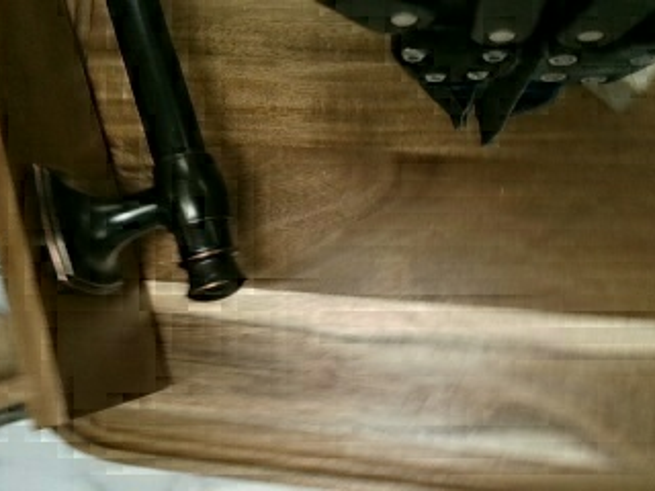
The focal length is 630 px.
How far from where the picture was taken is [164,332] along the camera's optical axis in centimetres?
31.6

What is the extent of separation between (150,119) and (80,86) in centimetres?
8.5

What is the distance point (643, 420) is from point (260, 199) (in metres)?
0.21

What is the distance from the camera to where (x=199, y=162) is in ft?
0.84

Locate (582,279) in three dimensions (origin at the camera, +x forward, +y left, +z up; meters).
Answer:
(0.295, -0.121, -0.016)

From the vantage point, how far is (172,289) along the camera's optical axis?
1.040 ft

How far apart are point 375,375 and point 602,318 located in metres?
0.11

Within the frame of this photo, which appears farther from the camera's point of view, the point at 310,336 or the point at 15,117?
the point at 310,336

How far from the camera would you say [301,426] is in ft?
1.00

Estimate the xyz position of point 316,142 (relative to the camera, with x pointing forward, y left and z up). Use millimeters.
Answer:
(318, 6, 52)

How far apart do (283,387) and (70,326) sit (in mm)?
108

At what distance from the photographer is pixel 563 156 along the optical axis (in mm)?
302

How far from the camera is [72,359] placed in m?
0.23

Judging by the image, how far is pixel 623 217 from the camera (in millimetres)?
296

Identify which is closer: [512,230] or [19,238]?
[19,238]

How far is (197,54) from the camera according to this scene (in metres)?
0.33

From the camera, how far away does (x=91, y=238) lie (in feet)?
0.80

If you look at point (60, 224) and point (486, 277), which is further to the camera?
point (486, 277)

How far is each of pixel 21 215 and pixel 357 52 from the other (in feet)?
0.58

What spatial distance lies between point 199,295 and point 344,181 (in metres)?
0.10

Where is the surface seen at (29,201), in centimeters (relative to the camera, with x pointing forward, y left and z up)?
(23.5, 10.8, 1.6)
